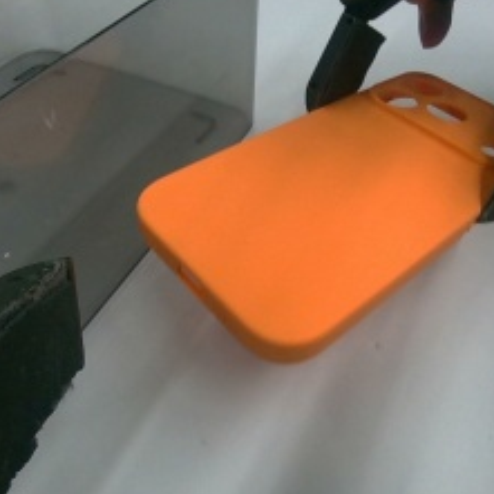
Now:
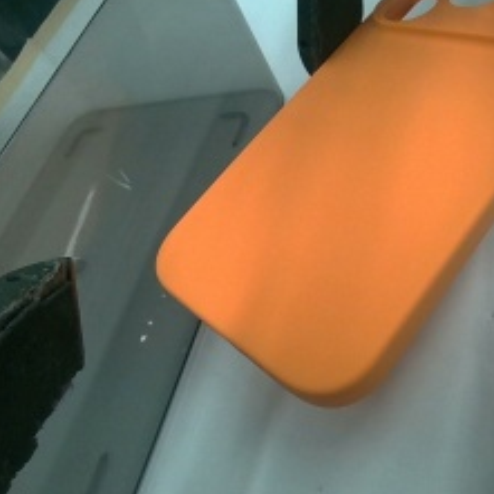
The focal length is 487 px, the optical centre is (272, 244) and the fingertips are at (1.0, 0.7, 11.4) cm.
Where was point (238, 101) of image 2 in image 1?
[209, 107]
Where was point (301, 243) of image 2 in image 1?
[279, 227]
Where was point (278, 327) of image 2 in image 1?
[251, 284]
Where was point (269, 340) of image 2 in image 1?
[241, 291]
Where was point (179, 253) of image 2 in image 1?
[168, 197]
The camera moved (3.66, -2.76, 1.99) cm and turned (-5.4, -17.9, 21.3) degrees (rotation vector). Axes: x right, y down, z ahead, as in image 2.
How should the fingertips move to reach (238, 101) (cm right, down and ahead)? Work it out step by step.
Same point in image 1: (209, 107)
Lens distortion: small
Without the rotation = (209, 107) rotated by (5.4, 17.9, -21.3) degrees = (304, 63)
Parallax in x = 304 - 238 = 66 px
Pixels from centre = 304 - 272 = 32 px
Depth = (focal length × move right - pixels from centre × move ahead) / parallax = (487 × 3.66 - 32 × 1.99) / 66 = (1782.42 - 63.68) / 66 = 1718.74 / 66 = 26.0 cm
Right of the camera = (x - centre x) × depth / focal length = (238 - 272) × 26.0 / 487 = -1.8 cm
Down from the camera = (y - centre y) × depth / focal length = (101 - 244) × 26.0 / 487 = -7.6 cm
From the fingertips = (right, down, depth) - fingertips = (-1.8, -7.6, 26.0) - (1.0, 0.7, 11.4) = (-2.8, -8.3, 14.6) cm
Between the fingers? no
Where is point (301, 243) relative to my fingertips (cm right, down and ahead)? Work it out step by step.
Same point in image 1: (279, 227)
Lens distortion: small
Without the rotation = (279, 227) rotated by (5.4, 17.9, -21.3) degrees = (418, 149)
Parallax in x = 418 - 301 = 117 px
Pixels from centre = 418 - 272 = 146 px
Depth = (focal length × move right - pixels from centre × move ahead) / parallax = (487 × 3.66 - 146 × 1.99) / 117 = (1782.42 - 290.54) / 117 = 1491.88 / 117 = 12.8 cm
Right of the camera = (x - centre x) × depth / focal length = (301 - 272) × 12.8 / 487 = 0.8 cm
Down from the camera = (y - centre y) × depth / focal length = (243 - 244) × 12.8 / 487 = 0.0 cm
From the fingertips = (right, down, depth) - fingertips = (0.8, 0.0, 12.8) - (1.0, 0.7, 11.4) = (-0.2, -0.7, 1.4) cm
Between the fingers? no
